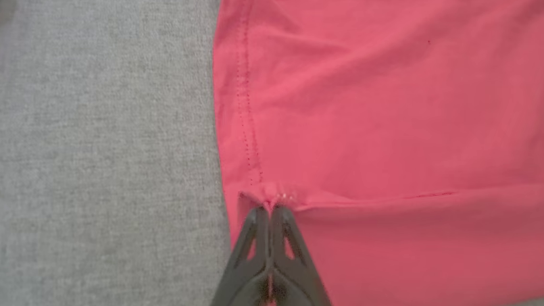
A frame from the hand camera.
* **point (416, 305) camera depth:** 13.7 cm.
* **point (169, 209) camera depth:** 13.2 cm.
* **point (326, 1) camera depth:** 19.8 cm.
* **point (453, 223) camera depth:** 15.3 cm.
